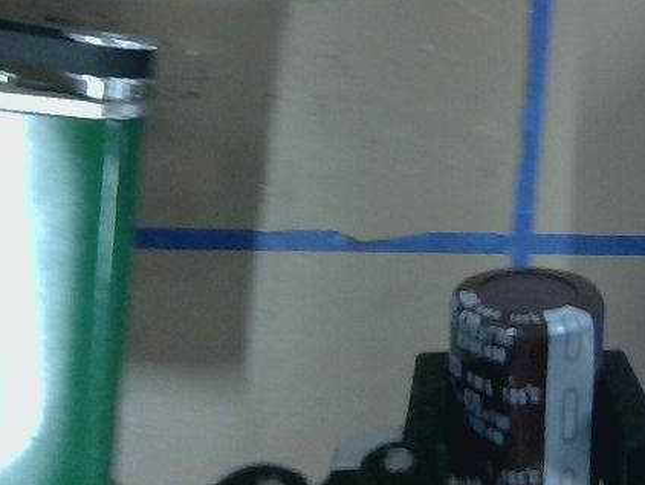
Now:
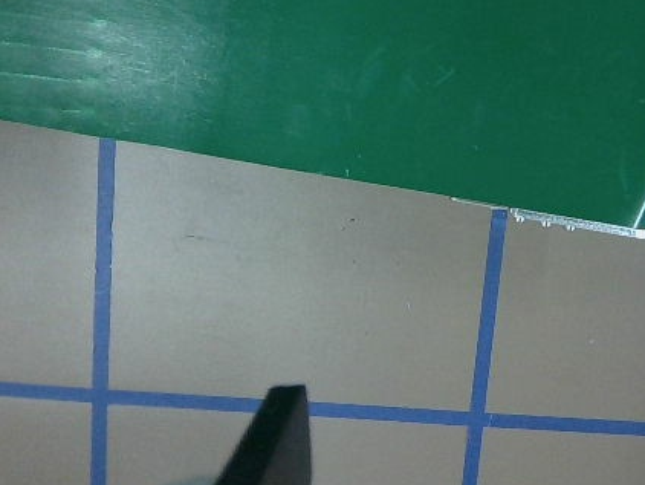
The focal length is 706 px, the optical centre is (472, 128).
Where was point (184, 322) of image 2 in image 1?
out of view
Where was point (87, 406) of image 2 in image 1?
out of view
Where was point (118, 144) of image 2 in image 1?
out of view
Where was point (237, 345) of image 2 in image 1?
out of view
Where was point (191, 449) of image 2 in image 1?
out of view
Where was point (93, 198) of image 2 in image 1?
out of view
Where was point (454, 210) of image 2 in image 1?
out of view
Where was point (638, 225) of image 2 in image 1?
out of view
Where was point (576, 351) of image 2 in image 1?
out of view
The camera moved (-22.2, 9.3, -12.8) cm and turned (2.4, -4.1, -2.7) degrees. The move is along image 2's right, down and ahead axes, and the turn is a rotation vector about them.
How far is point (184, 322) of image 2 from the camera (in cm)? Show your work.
Match in image 1: out of view, so can't triangulate
Depth: about 45.6 cm
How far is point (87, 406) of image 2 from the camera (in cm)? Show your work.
Match in image 1: out of view, so can't triangulate
Depth: about 46.1 cm
